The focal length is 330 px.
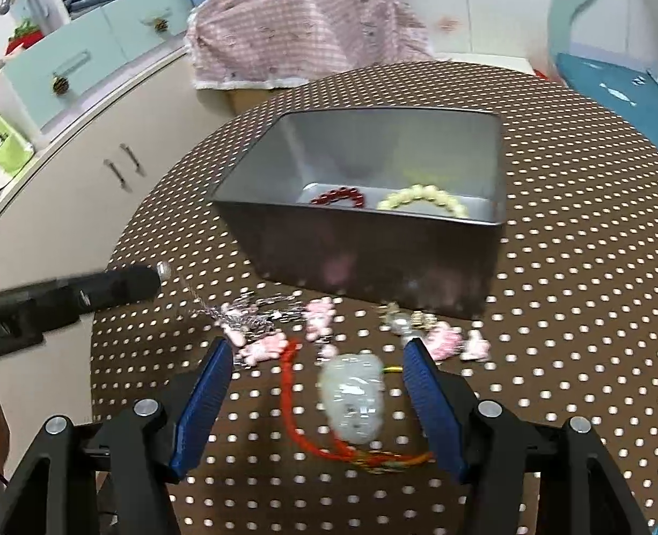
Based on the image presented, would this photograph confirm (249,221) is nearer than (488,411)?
No

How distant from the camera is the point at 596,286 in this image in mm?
149

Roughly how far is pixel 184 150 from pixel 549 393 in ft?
3.716

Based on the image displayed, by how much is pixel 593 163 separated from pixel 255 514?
34.3cm

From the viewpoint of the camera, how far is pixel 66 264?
676mm

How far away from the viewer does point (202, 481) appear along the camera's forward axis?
137mm

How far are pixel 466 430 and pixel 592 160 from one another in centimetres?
27.6

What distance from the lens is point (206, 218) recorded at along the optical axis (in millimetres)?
274

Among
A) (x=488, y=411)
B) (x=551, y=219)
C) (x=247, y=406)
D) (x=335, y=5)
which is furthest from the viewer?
(x=335, y=5)

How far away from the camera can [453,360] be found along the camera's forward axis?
151mm

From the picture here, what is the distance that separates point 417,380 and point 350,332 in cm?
7.3

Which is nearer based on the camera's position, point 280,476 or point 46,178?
point 280,476

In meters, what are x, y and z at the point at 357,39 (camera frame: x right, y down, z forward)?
(0.106, -0.779, 0.941)

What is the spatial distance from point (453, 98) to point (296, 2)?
2.311 feet

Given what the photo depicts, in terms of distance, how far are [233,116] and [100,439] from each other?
128.2cm

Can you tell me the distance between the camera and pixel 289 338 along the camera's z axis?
0.182 m

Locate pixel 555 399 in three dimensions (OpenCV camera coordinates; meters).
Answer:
(0.109, 0.064, 0.122)

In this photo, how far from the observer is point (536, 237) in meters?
0.181

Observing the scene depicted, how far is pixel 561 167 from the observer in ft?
0.696

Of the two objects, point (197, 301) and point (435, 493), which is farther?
point (197, 301)

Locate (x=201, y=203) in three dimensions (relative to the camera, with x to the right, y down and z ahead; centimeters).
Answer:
(-11.9, -6.0, 29.1)

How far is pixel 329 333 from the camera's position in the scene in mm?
174

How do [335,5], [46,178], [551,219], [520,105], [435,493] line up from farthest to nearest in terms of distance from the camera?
1. [335,5]
2. [46,178]
3. [520,105]
4. [551,219]
5. [435,493]
